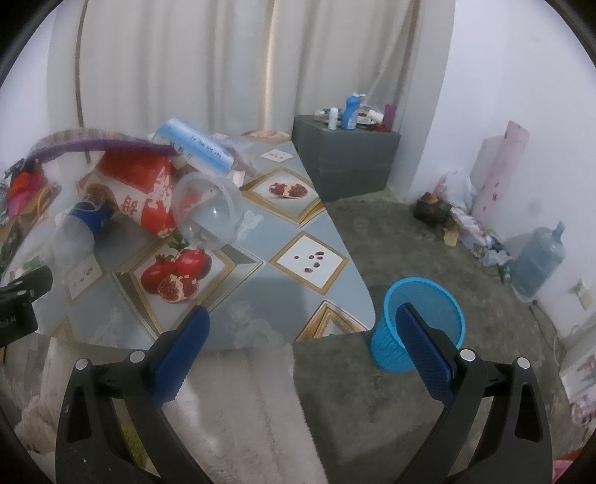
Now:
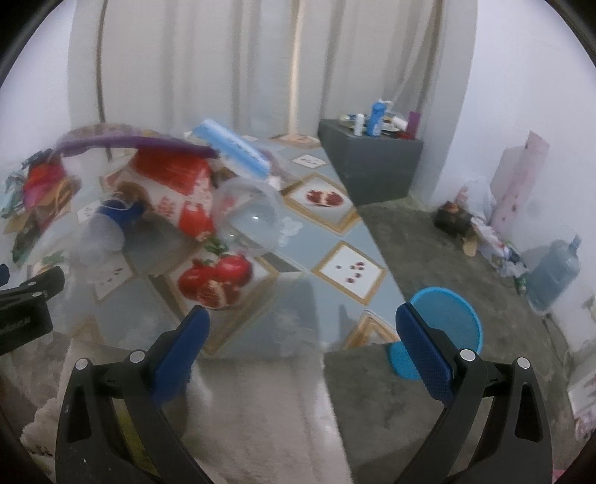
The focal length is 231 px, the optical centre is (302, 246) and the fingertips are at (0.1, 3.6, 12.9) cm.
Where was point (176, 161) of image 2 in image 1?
[138, 161]
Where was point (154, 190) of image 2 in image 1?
[119, 190]
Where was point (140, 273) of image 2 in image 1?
[109, 272]
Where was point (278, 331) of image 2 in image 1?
[233, 323]
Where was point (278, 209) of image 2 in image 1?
[231, 201]
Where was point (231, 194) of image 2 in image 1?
[192, 190]
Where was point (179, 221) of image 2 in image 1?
[141, 219]
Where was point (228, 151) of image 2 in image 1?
[190, 148]
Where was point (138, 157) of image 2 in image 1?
[105, 159]
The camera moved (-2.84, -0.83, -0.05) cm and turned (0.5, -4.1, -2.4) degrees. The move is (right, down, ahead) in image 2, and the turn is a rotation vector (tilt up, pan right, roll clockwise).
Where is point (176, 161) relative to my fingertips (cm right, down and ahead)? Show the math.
In image 1: (138, 161)
Lens distortion: too large to triangulate
Depth by eye ≈ 21.8 cm
Right of the camera ≈ -14.2 cm
Down from the camera ≈ -9.6 cm
From the fingertips = (right, down, depth) - fingertips = (-14.2, -9.6, 21.8) - (0.1, 3.6, 12.9) = (-14.3, -13.2, 8.9) cm
Between the fingers? no
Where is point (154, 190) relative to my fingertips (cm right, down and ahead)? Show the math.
In image 1: (119, 190)
Lens distortion: too large to triangulate
Depth by eye ≈ 20.8 cm
Right of the camera ≈ -16.1 cm
Down from the camera ≈ -6.2 cm
From the fingertips = (right, down, depth) - fingertips = (-16.1, -6.2, 20.8) - (0.1, 3.6, 12.9) = (-16.2, -9.8, 7.9) cm
Between the fingers? no
